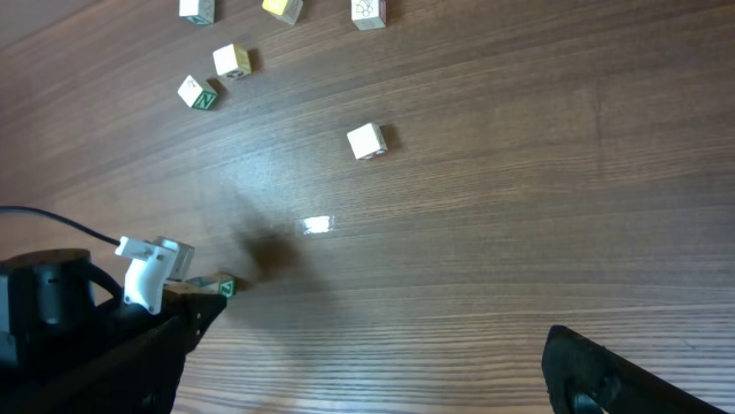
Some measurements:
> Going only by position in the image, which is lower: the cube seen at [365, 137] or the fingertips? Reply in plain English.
In the image, the fingertips appear lower than the cube seen at [365, 137].
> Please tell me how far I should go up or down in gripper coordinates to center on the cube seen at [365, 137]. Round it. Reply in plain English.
Go 0.03 meters down.
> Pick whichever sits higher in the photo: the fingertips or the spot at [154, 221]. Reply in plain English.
In the photo, the spot at [154, 221] appears higher than the fingertips.
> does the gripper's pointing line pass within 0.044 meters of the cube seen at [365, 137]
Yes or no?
yes
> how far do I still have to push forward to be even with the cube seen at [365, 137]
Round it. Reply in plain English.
0.33 meters forward.
